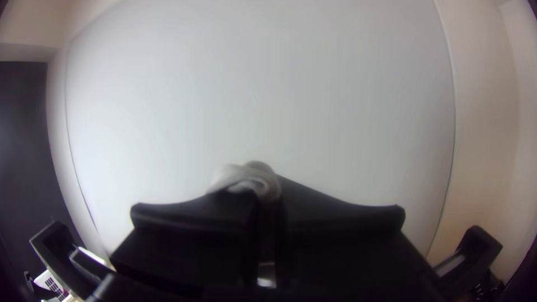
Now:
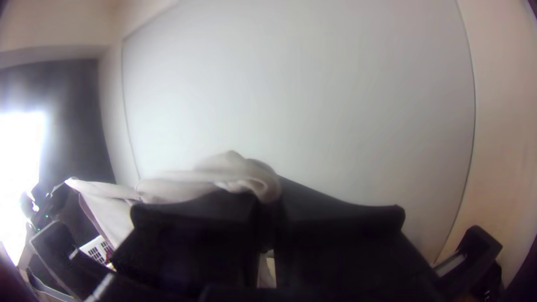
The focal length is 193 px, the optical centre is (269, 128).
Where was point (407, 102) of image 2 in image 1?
[387, 113]
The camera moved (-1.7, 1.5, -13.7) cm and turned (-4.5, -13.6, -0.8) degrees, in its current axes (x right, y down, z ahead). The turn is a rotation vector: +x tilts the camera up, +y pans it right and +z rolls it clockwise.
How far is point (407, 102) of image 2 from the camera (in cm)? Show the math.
Same point in image 1: (387, 113)
Lens distortion: too large to triangulate
Estimated depth ~ 52.0 cm
